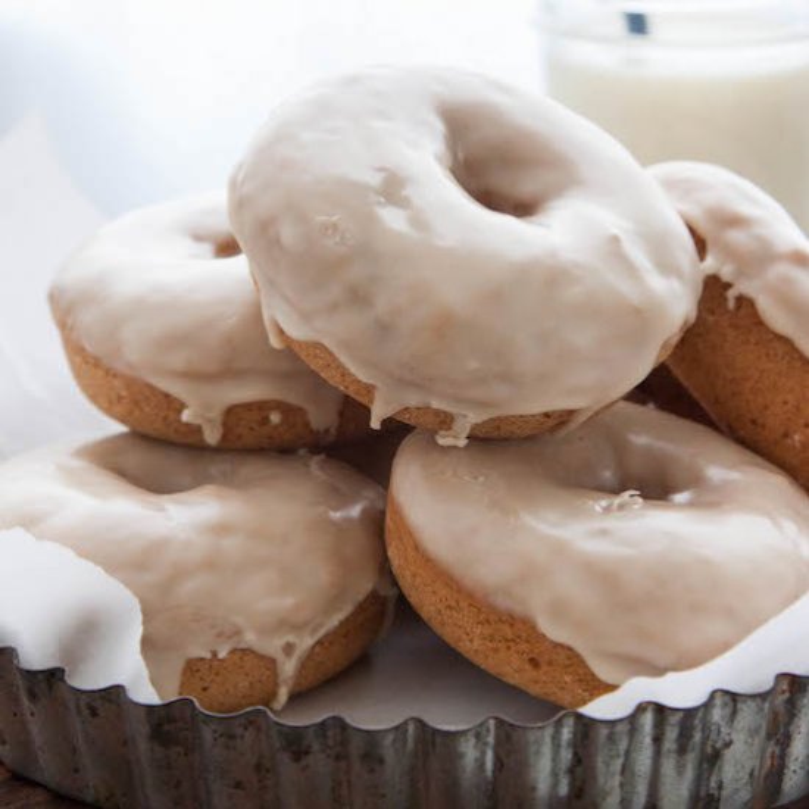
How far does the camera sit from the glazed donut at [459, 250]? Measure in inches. 15.2
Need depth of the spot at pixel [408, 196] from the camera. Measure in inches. 15.4
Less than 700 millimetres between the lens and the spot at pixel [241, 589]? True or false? True.
